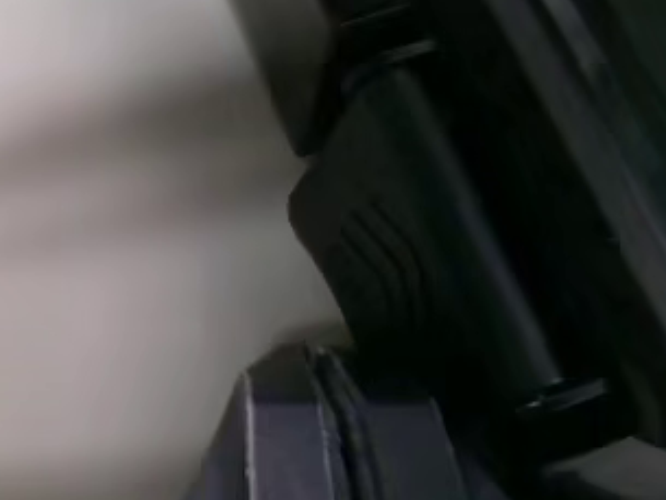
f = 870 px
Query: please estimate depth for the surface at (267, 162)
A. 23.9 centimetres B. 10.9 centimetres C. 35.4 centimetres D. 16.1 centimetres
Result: B
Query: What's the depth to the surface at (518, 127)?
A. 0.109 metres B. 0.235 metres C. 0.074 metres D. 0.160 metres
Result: C
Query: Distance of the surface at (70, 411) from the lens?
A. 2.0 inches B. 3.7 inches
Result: B
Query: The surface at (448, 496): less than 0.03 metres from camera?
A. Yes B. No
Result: B
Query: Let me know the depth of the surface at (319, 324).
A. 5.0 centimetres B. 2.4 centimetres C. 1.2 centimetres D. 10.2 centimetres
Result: D
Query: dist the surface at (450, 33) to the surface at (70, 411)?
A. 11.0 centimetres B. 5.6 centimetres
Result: B
